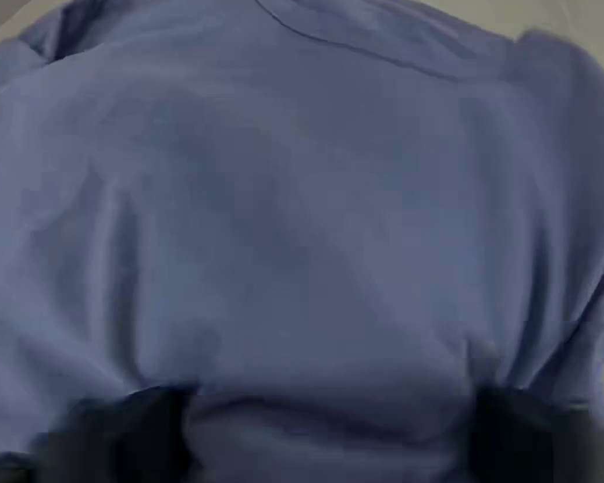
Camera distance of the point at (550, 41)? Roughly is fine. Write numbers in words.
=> Eighteen centimetres
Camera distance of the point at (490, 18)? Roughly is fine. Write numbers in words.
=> Fifteen centimetres
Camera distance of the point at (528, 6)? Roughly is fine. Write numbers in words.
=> Sixteen centimetres
